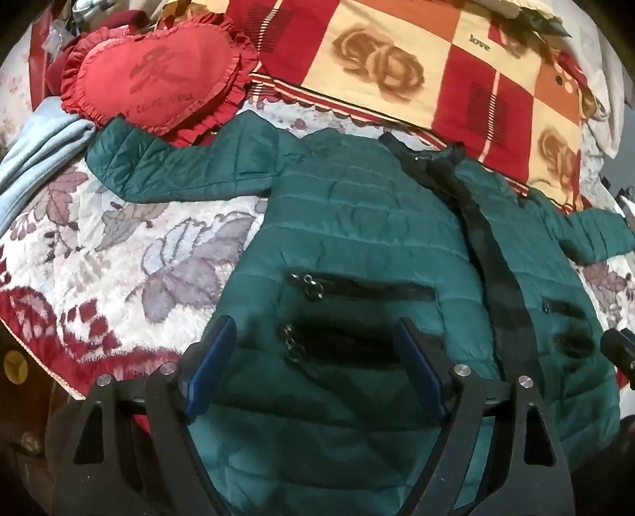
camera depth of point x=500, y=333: 14cm.
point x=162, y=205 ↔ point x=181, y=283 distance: 17cm.
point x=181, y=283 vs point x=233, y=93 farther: Point x=233, y=93.
